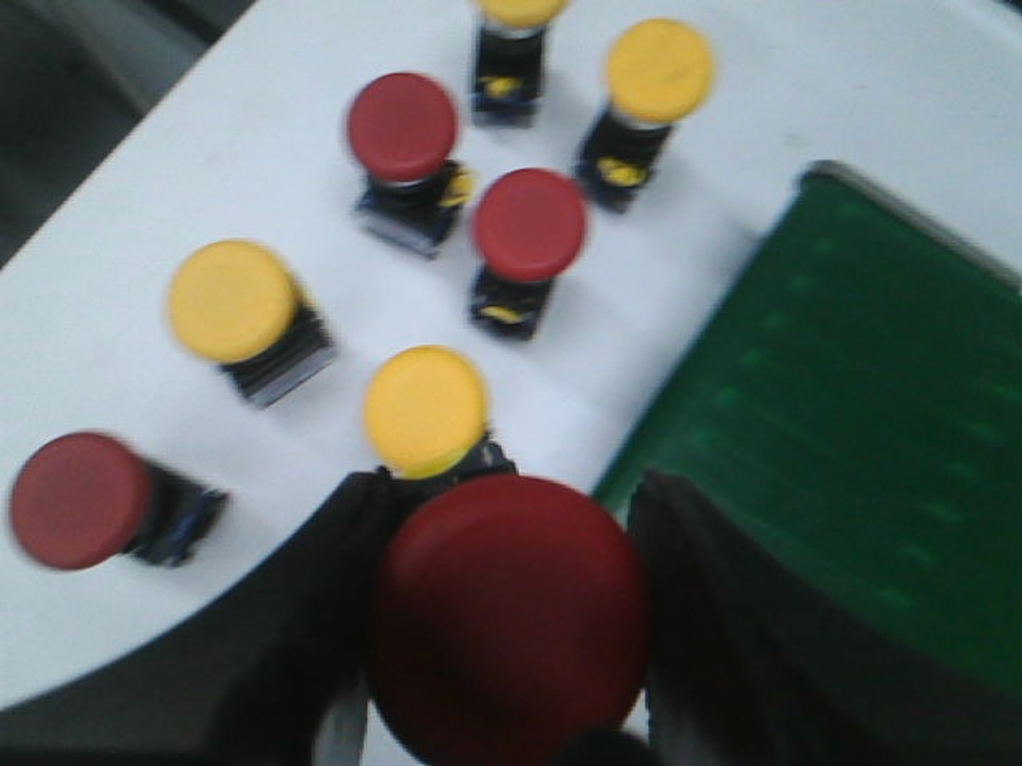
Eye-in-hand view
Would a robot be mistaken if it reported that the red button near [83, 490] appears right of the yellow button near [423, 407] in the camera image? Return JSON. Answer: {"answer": "yes"}
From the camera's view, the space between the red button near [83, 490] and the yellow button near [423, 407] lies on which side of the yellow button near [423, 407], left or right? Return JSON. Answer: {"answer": "left"}
